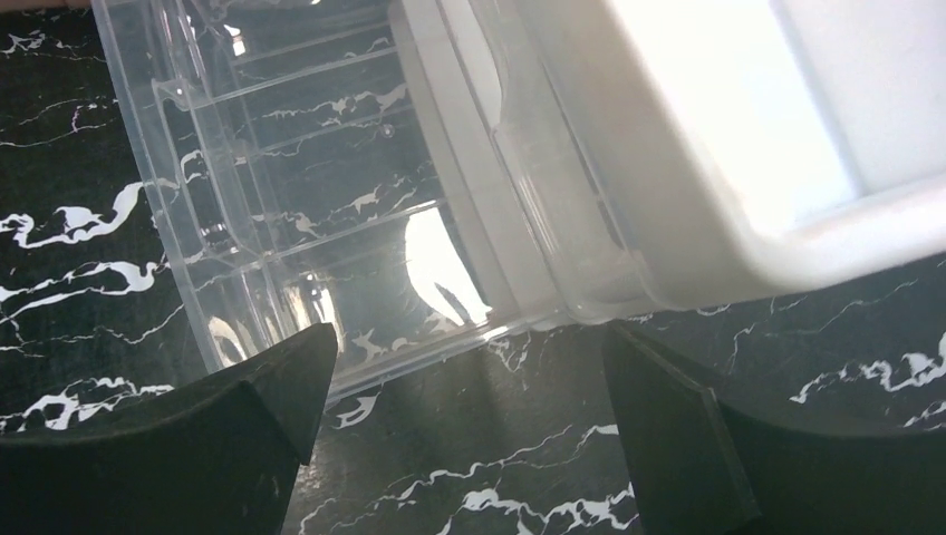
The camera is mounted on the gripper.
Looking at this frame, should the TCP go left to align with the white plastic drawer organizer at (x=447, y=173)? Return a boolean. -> true
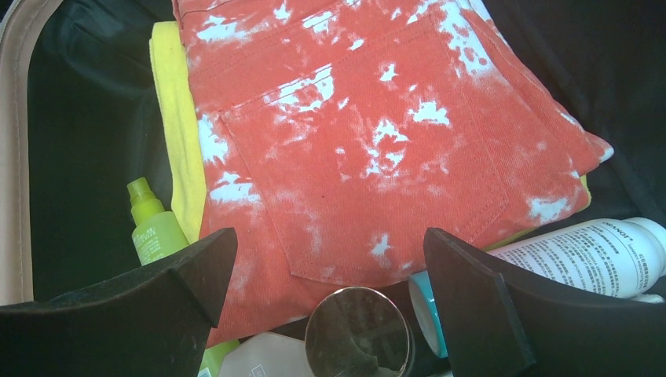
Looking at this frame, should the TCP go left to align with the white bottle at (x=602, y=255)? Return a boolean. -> false
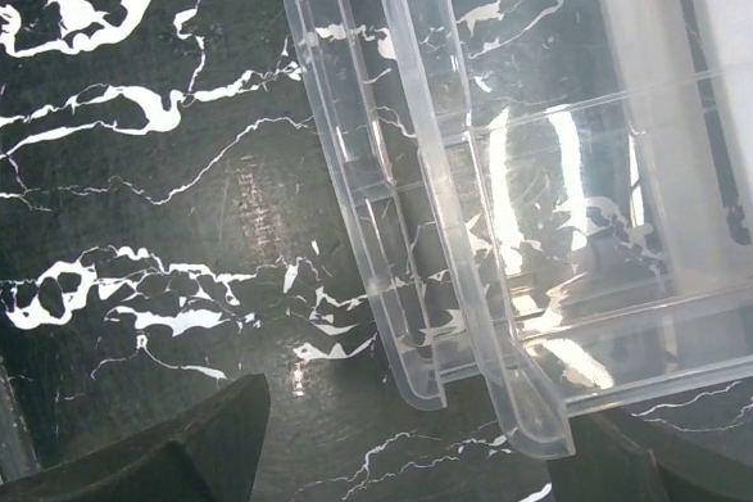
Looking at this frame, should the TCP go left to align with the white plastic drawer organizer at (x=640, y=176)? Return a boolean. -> false
